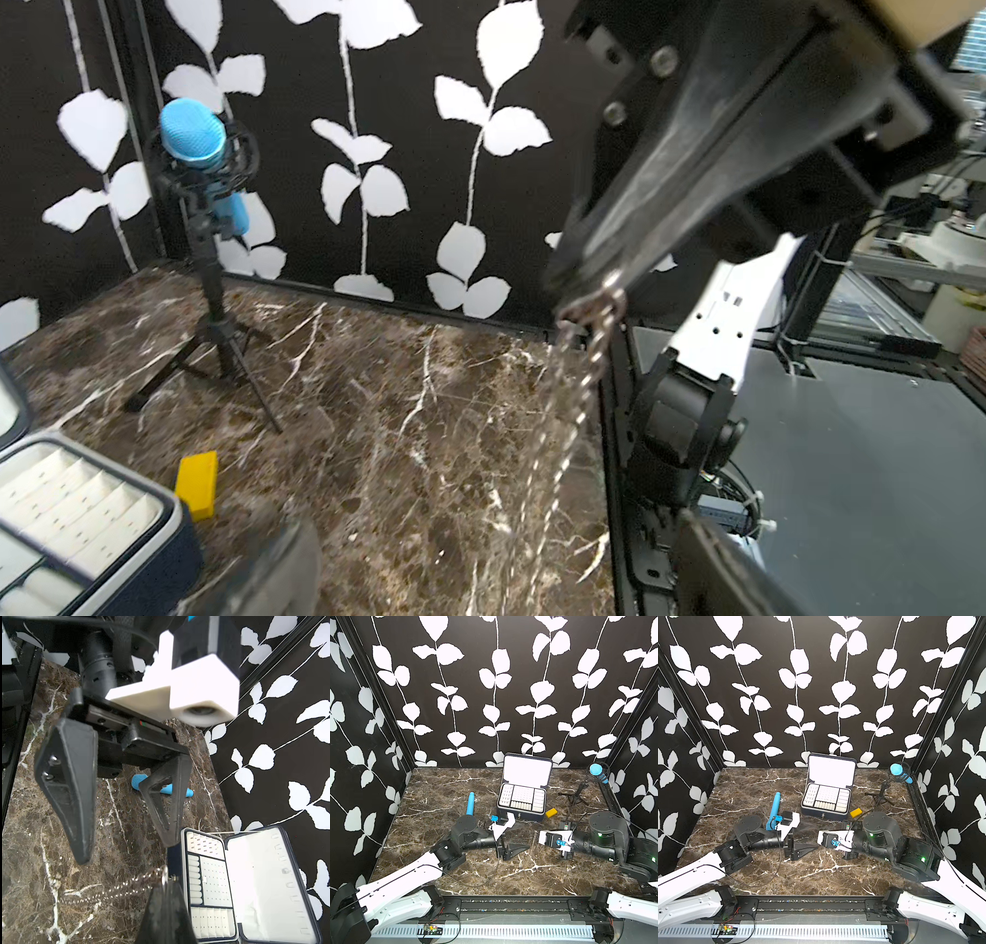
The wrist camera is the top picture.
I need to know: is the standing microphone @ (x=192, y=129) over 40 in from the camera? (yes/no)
No
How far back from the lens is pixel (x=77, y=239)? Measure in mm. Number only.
620
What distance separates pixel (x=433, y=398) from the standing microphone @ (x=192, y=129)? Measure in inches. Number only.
13.9
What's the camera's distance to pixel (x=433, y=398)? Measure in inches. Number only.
21.8
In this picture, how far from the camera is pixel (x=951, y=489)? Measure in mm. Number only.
524
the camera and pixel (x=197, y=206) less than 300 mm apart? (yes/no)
No
